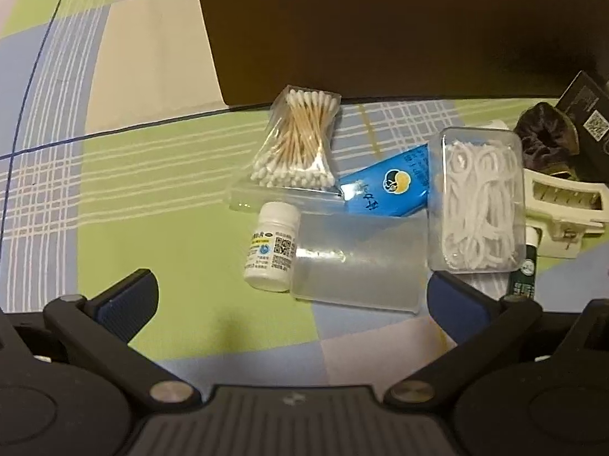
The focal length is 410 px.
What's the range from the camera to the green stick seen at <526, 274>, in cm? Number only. 22.1
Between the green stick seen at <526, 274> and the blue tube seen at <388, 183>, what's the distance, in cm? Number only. 10.9
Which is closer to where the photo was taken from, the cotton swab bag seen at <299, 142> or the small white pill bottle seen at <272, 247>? small white pill bottle
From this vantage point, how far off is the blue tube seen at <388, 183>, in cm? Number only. 26.2
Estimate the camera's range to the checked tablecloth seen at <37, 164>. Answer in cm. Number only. 28.4
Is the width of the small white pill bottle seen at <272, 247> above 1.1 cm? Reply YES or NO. YES
